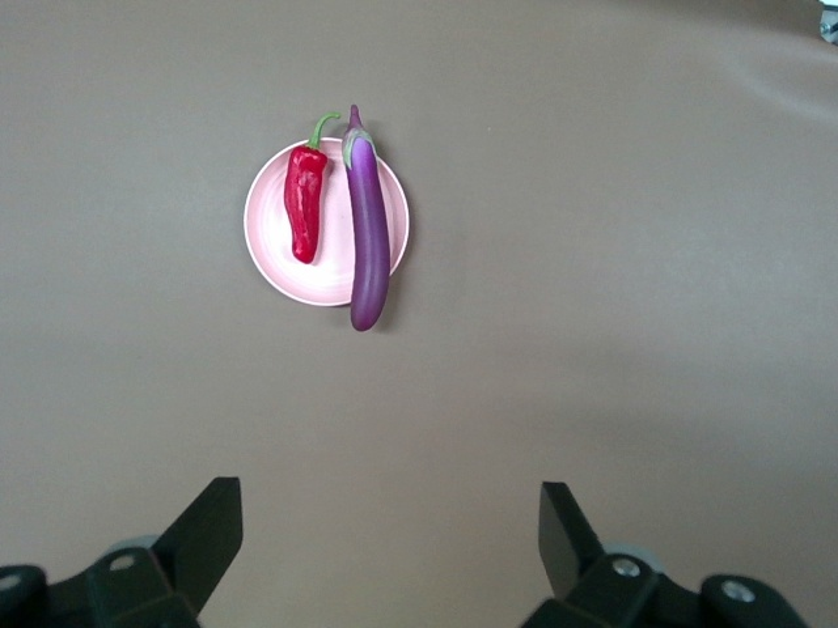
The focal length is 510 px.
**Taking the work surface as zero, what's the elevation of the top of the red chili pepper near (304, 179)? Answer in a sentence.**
Its top is 4.8 centimetres up.

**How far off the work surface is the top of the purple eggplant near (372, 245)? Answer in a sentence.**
Its top is 7.2 centimetres up.

